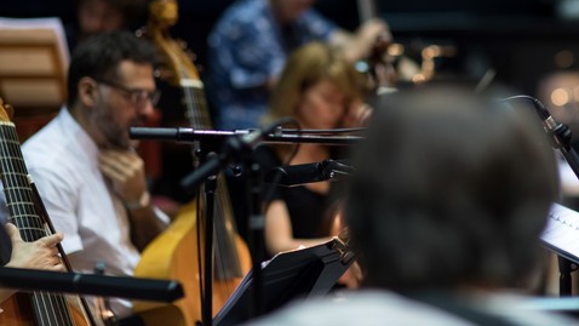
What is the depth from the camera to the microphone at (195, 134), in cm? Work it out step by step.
Opposite edges: (128, 130), (246, 133)
Actual span parallel to the image plane ≈ 27.4 cm
Span in pixels = √((246 − 128)² + (133 − 130)²) = 118 px
Focal length ≈ 2390 px
Depth = focal length × actual span ÷ span in pixels = 2390 × 27.4 ÷ 118 = 555.0 cm
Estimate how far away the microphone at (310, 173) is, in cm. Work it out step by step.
Opposite edges: (270, 180), (350, 170)
Actual span parallel to the image plane ≈ 19.2 cm
Span in pixels = √((350 − 270)² + (180 − 170)²) = 81 px
Depth = focal length × actual span ÷ span in pixels = 2390 × 19.2 ÷ 81 = 566.5 cm
